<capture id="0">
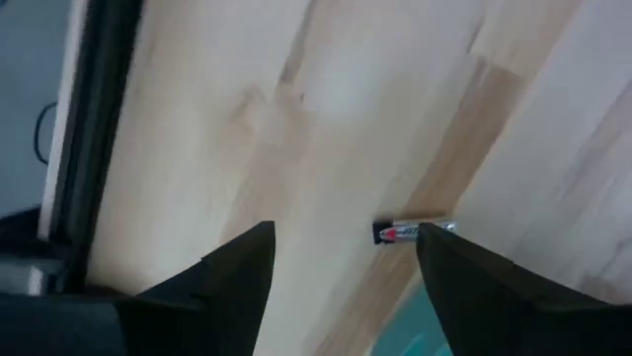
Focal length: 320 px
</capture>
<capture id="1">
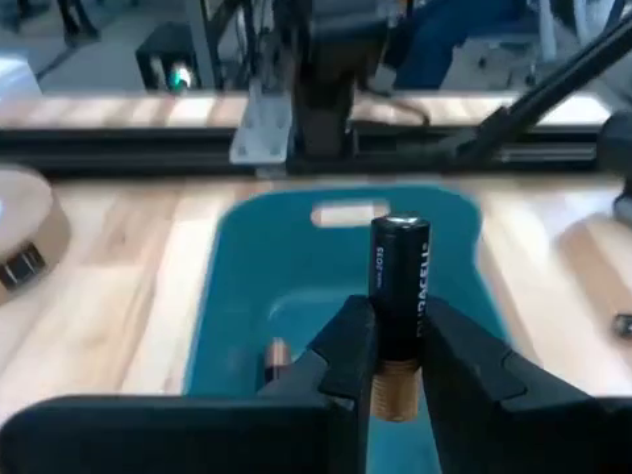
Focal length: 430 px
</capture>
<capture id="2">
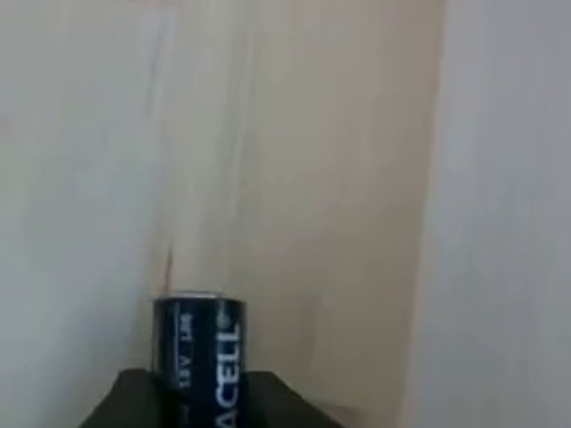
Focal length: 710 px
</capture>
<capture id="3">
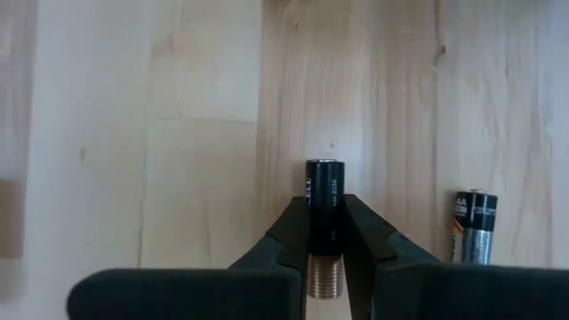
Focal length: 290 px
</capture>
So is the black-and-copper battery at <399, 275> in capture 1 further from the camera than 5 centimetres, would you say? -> yes
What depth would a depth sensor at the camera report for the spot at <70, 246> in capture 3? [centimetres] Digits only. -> 10.7
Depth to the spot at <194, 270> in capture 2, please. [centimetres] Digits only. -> 11.4
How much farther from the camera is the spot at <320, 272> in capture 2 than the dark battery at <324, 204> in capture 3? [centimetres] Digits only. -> 2.4
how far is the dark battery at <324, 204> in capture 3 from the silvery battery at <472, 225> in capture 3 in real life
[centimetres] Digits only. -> 6.3
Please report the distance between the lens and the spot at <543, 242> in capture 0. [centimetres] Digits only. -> 20.1
